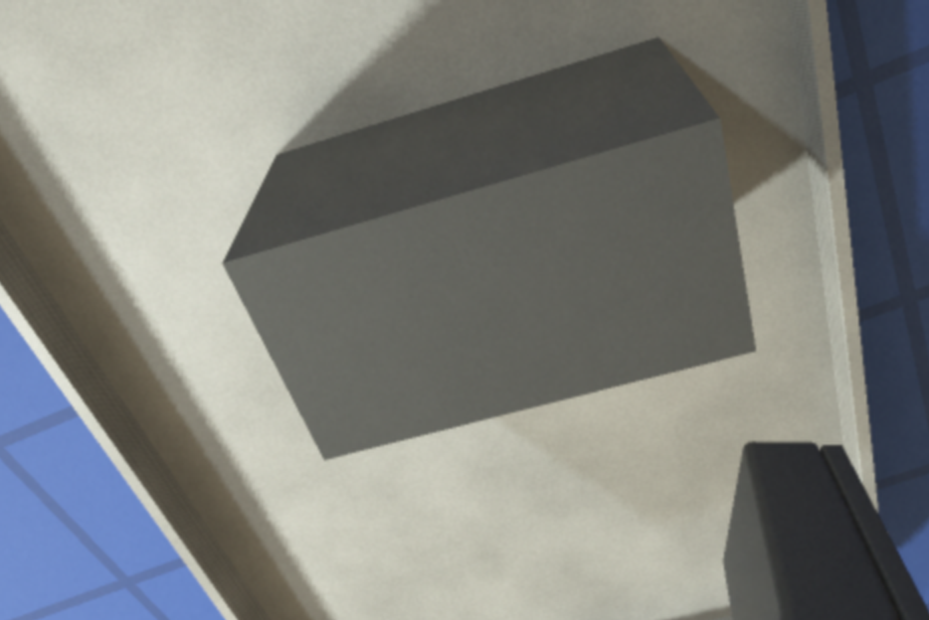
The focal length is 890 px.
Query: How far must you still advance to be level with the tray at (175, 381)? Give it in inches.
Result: 4.2 in
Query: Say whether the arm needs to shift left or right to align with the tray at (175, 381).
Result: left
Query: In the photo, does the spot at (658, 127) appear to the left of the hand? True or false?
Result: true
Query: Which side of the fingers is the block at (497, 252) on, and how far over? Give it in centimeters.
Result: 4.8 cm left
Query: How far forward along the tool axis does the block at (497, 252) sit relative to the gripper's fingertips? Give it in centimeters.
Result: 5.6 cm
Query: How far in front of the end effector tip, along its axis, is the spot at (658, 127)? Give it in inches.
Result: 2.4 in
